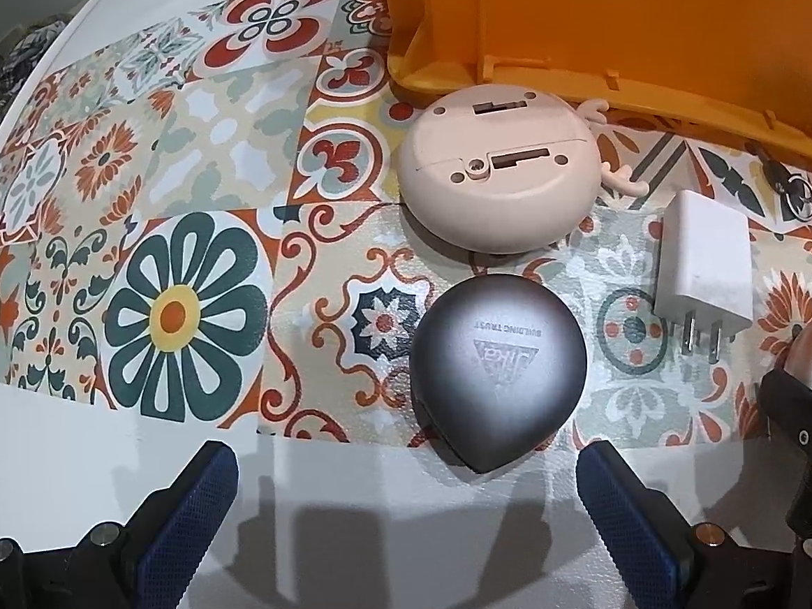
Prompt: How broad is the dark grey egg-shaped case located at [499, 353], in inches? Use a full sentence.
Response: Measured across, the dark grey egg-shaped case located at [499, 353] comes to 2.1 inches.

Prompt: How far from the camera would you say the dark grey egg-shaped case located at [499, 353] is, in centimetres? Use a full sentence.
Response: The camera is separated from the dark grey egg-shaped case located at [499, 353] by 11.9 centimetres.

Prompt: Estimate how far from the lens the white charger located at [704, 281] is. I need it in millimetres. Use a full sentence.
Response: The white charger located at [704, 281] is at a depth of 121 millimetres.

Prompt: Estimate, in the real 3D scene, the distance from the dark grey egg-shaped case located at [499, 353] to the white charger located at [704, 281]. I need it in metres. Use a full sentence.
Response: Taking depth into account, the dark grey egg-shaped case located at [499, 353] and the white charger located at [704, 281] are 0.079 metres apart.

